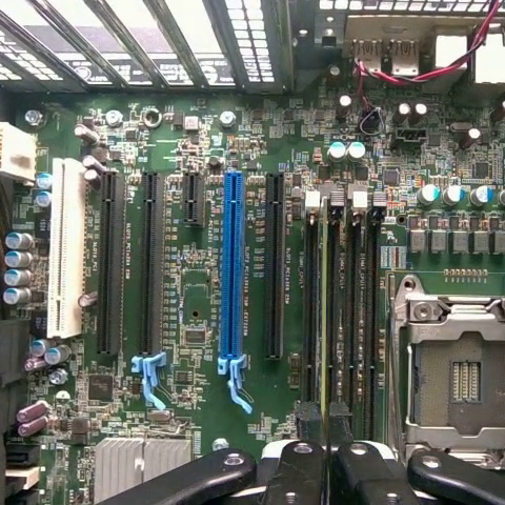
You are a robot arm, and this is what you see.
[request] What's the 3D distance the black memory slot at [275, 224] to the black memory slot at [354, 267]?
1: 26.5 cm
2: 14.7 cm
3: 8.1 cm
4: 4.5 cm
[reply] 4
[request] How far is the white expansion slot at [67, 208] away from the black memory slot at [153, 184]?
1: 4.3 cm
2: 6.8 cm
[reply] 1
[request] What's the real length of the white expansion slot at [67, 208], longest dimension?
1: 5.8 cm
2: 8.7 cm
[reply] 2
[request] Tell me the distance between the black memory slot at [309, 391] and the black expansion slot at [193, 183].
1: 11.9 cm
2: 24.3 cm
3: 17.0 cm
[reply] 1
